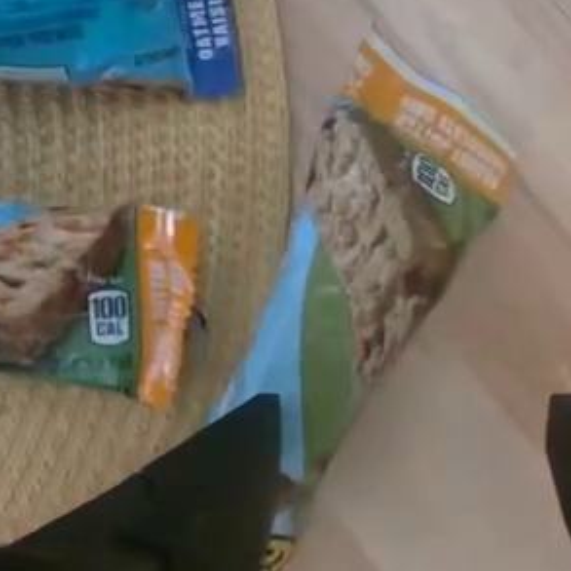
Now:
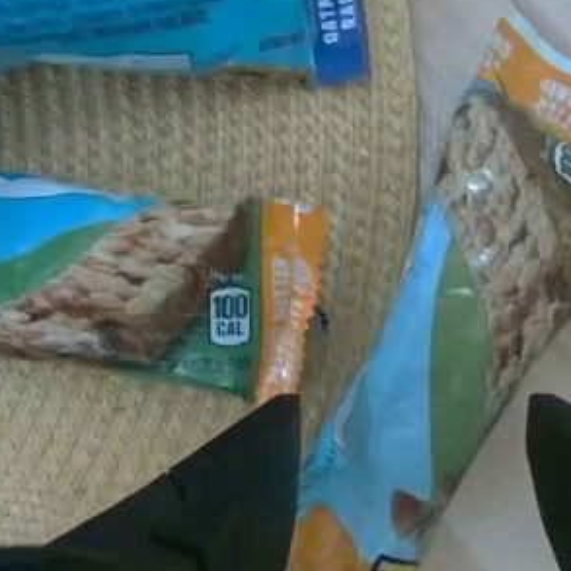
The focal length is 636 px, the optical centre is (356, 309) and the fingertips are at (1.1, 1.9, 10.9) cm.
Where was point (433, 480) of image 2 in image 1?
[305, 461]
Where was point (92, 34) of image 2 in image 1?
out of view
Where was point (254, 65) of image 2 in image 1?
[131, 78]
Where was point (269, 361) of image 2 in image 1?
[151, 359]
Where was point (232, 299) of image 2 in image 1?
[111, 300]
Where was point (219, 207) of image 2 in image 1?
[95, 213]
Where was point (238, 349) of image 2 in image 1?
[119, 348]
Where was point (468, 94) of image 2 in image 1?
[334, 109]
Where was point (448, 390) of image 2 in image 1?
[317, 379]
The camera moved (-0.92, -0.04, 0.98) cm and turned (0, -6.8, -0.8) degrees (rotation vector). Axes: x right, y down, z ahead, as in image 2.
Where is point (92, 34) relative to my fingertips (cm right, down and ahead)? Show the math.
Match in image 1: out of view, so can't triangulate
Estimated depth ≈ 10.3 cm
Right of the camera = (x - centre x) × depth / focal length = (92 - 356) × 10.3 / 636 = -4.3 cm
Down from the camera = (y - centre y) × depth / focal length = (34 - 309) × 10.3 / 636 = -4.5 cm
From the fingertips = (right, down, depth) - fingertips = (-4.3, -4.5, 10.3) - (1.1, 1.9, 10.9) = (-5.4, -6.4, -0.6) cm
Between the fingers? no
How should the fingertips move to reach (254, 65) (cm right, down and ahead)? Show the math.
Match in image 1: (131, 78)
Lens distortion: small
Without the rotation = (131, 78) rotated by (0, 6.8, 0.8) degrees = (216, 83)
Disparity in x = 216 - 254 = -38 px
Pixels from centre = 216 - 356 = -140 px
Depth = (focal length × move right - pixels from centre × move ahead) / disparity = (636 × (-0.92) - (-140) × 0.98) / (-38) = (-585.12 - (-137.2)) / (-38) = -447.92 / (-38) = 11.8 cm
Right of the camera = (x - centre x) × depth / focal length = (254 - 356) × 11.8 / 636 = -1.9 cm
Down from the camera = (y - centre y) × depth / focal length = (65 - 309) × 11.8 / 636 = -4.5 cm
From the fingertips = (right, down, depth) - fingertips = (-1.9, -4.5, 11.8) - (1.1, 1.9, 10.9) = (-3.0, -6.4, 0.9) cm
Between the fingers? no
